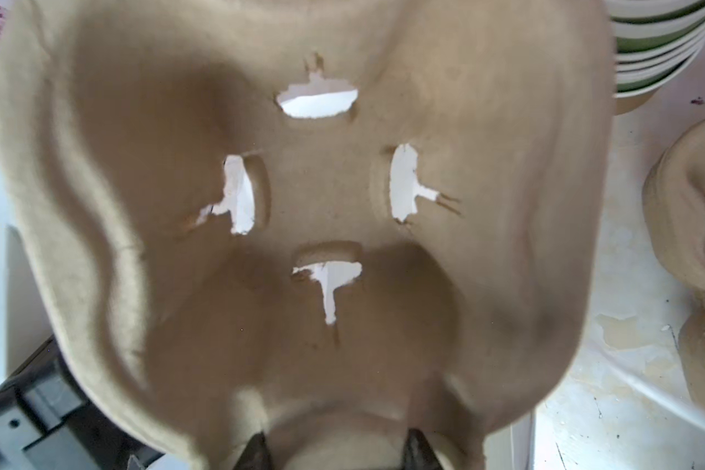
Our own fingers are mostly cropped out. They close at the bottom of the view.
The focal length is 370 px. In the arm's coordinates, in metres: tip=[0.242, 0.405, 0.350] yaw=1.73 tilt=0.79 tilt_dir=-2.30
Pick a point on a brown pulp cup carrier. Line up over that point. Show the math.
Brown pulp cup carrier: at (172, 24)
Spot straight below the gripper: (332, 450)
Gap right in the picture: about -0.001 m
Gap up in the picture: about 0.080 m
Picture right, in the arm's axes = (cos(yaw), sin(yaw)) = (cos(1.73), sin(1.73)) = (-0.159, 0.987)
Picture up, in the arm's axes = (-sin(yaw), cos(yaw)) = (-0.987, -0.159)
Move = gap right * picture right + gap up * picture up = -0.001 * (-0.159, 0.987) + 0.080 * (-0.987, -0.159) = (-0.079, -0.014) m
Target = tip + move = (0.242, 0.405) + (-0.079, -0.014) = (0.163, 0.391) m
Length of the move = sqrt((-0.079)^2 + (-0.014)^2) = 0.080 m
Lined up before moving (within 0.02 m)? 0.080 >= 0.02, so no
